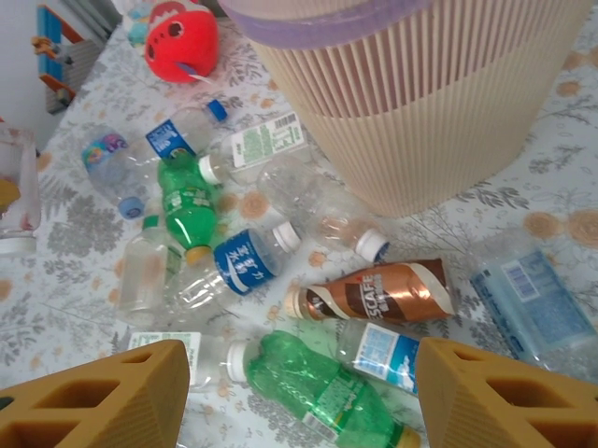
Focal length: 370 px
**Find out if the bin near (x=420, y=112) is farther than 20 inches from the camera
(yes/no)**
No.

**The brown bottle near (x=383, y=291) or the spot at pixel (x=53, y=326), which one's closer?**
The brown bottle near (x=383, y=291) is closer to the camera.

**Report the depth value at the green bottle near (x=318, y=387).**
12.3 inches.

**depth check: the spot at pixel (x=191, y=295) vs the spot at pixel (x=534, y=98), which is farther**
The spot at pixel (x=191, y=295), by depth.

